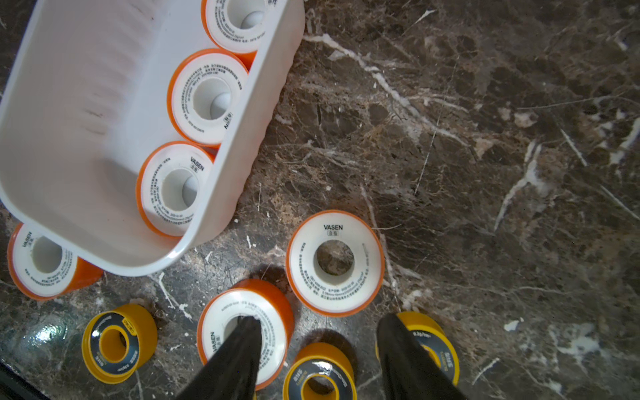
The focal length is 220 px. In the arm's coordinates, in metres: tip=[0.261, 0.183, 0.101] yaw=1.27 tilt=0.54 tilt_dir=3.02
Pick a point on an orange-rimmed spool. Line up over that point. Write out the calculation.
Orange-rimmed spool: pixel (221, 319)
Where the gripper would land: (330, 277)
Offset right in the picture ≈ -0.084 m
Offset up in the picture ≈ -0.031 m
Picture right, in the arm's axes = (cos(yaw), sin(yaw)) = (cos(1.27), sin(1.27)) = (0.296, 0.955)
Picture up, in the arm's axes = (-sin(yaw), cos(yaw)) = (-0.955, 0.296)
Move = offset right × picture right + offset up × picture up = -0.084 × (0.296, 0.955) + (-0.031) × (-0.955, 0.296) = (0.005, -0.089) m
New position = tip + move = (0.261, 0.183) + (0.005, -0.089) = (0.266, 0.094) m
Length of the move = √(0.005² + (-0.089)²) = 0.089 m
Lined up to begin with (within 0.02 m)? 0.089 ≥ 0.02, so no
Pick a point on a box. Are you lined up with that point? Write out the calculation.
Box: pixel (86, 104)
Where the gripper would land: (330, 277)
Offset right in the picture ≈ -0.202 m
Offset up in the picture ≈ 0.128 m
Picture right, in the arm's axes = (cos(yaw), sin(yaw)) = (cos(1.27), sin(1.27)) = (0.296, 0.955)
Picture up, in the arm's axes = (-sin(yaw), cos(yaw)) = (-0.955, 0.296)
Move = offset right × picture right + offset up × picture up = -0.202 × (0.296, 0.955) + 0.128 × (-0.955, 0.296) = (-0.182, -0.155) m
New position = tip + move = (0.261, 0.183) + (-0.182, -0.155) = (0.079, 0.028) m
Length of the move = √((-0.182)² + (-0.155)²) = 0.239 m
Lined up (within 0.02 m)? 0.239 ≥ 0.02, so no
